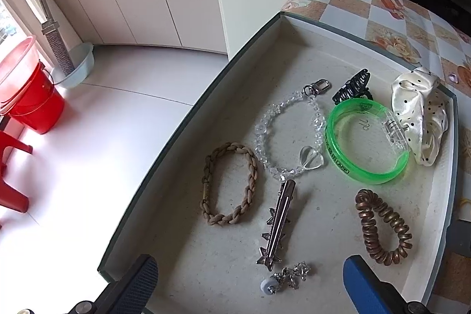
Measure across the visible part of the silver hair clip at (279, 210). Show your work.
Real size: about 6.1 cm
Opposite edges: (266, 266), (287, 180)
Apparent size = sqrt((287 - 266)^2 + (266 - 180)^2) = 89 px
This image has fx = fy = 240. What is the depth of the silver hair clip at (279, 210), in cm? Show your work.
Distance = focal length * real size / apparent size = 240 * 6.1 / 89 = 16.4 cm
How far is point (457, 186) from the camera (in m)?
0.176
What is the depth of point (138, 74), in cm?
98.9
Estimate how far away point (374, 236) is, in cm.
15.1
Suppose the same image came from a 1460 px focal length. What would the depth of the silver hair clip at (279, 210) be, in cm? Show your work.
Distance = focal length * real size / apparent size = 1460 * 6.1 / 89 = 100.1 cm
